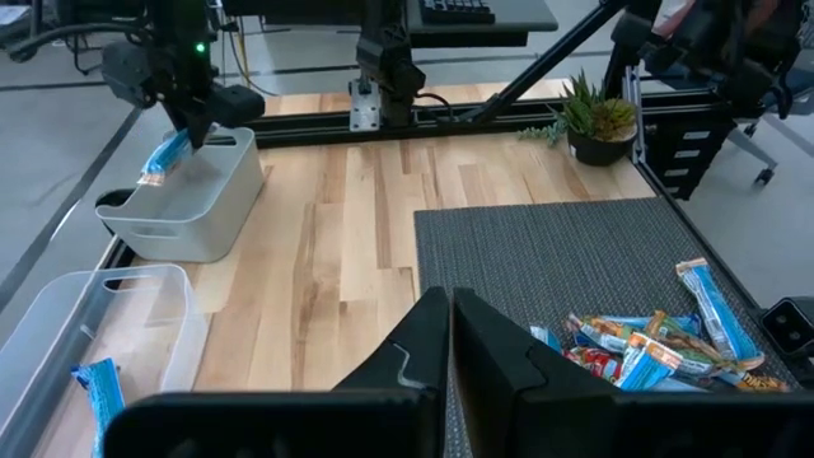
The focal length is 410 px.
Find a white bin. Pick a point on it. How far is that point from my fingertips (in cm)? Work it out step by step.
Where the fingertips would meet: pixel (448, 305), depth ≈ 11.0 cm
White bin: pixel (205, 216), depth ≈ 47.0 cm
Forward = object depth - fingertip depth = 47.0 - 11.0 = 36.0 cm
Right of the fingertips ≈ -24.5 cm
Down from the fingertips ≈ -3.7 cm
Distance = √(forward² + right² + down²) = √(36.0² + (-24.5)² + (-3.7)²) = 43.7 cm
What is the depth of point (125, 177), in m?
2.003
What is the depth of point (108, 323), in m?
0.459
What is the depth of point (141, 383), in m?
0.412
